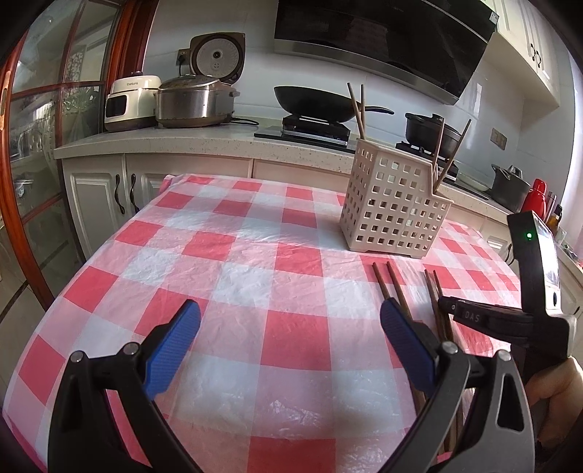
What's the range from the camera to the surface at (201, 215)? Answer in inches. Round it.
Depth: 13in.
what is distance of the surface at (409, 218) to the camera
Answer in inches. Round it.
Approximately 11in.
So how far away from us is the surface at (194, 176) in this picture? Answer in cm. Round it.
Somewhere near 48cm.
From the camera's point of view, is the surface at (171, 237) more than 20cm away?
yes
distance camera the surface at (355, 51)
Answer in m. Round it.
That's 0.66m.
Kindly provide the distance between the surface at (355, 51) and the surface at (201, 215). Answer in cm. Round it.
About 91cm, straight-line.
